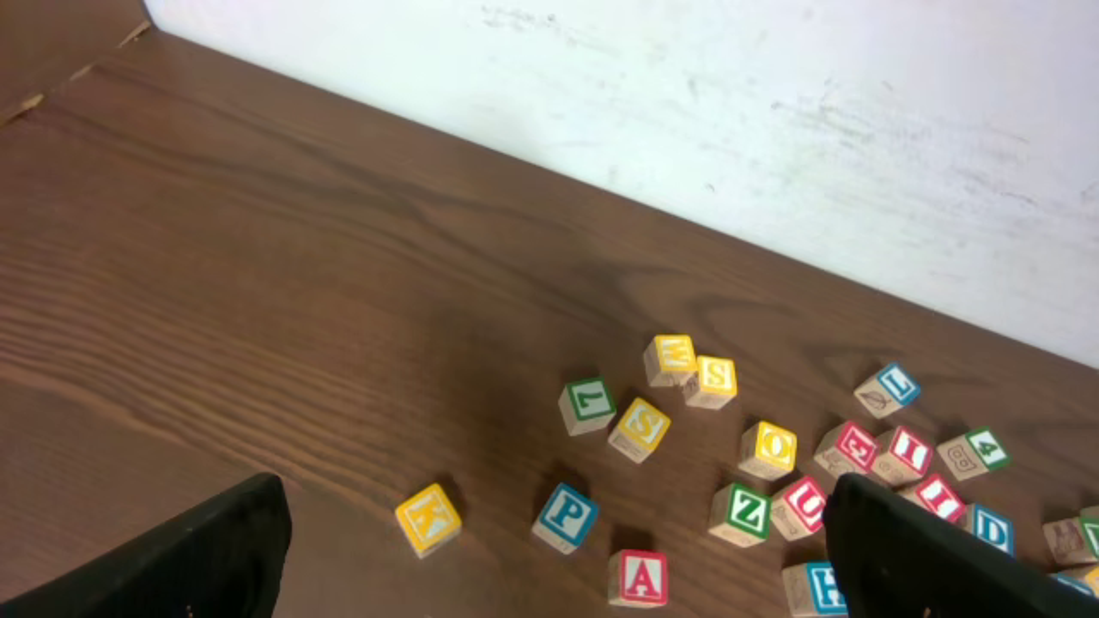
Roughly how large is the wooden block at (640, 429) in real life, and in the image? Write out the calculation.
Actual size: about 4.0 cm
Edge pixels: (623, 453), (655, 409)
Apparent size = sqrt((655 - 623)^2 + (453 - 409)^2) = 54 px
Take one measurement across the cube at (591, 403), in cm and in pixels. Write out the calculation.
Actual size: about 3.7 cm
Edge pixels: (561, 414), (610, 397)
Apparent size = sqrt((610 - 561)^2 + (414 - 397)^2) = 52 px
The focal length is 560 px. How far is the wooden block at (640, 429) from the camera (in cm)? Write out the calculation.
Distance from the camera = focal length * actual size / apparent size = 560 * 4.0 / 54 = 41.5 cm
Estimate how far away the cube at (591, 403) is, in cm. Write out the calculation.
Distance from the camera = focal length * actual size / apparent size = 560 * 3.7 / 52 = 39.8 cm
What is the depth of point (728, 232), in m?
0.55
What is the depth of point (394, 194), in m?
0.50
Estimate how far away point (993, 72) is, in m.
0.37
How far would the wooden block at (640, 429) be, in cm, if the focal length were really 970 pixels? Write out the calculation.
Distance from the camera = focal length * actual size / apparent size = 970 * 4.0 / 54 = 71.9 cm
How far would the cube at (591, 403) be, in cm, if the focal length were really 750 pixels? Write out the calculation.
Distance from the camera = focal length * actual size / apparent size = 750 * 3.7 / 52 = 53.4 cm
